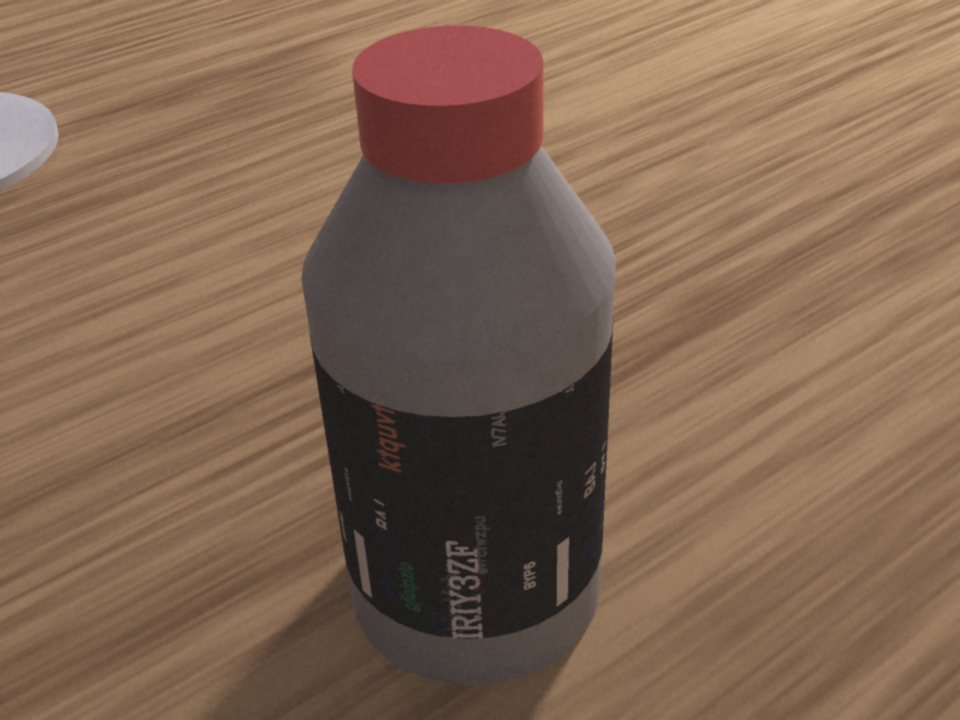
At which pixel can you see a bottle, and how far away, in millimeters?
(463, 363), 182 millimeters

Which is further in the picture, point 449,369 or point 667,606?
point 667,606

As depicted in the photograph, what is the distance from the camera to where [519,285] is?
0.181m

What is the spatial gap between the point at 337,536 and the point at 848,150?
0.242 m

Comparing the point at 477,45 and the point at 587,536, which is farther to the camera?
the point at 587,536

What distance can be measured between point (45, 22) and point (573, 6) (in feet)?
0.790

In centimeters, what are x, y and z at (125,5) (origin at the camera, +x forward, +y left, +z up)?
(53.6, 16.6, 16.6)

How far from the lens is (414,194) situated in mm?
179

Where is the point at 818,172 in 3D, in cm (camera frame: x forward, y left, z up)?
(39.2, -11.6, 6.4)

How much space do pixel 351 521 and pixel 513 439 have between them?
4.4 cm

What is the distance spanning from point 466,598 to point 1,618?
10.9 cm

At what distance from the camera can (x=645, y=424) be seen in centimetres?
29.4

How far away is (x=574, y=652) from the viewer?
239 mm

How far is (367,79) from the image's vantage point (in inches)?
6.92

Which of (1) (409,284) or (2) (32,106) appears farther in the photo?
(2) (32,106)

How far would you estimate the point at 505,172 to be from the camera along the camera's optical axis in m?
0.178

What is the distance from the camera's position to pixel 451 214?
0.178m

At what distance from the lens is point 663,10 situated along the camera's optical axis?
0.509 meters
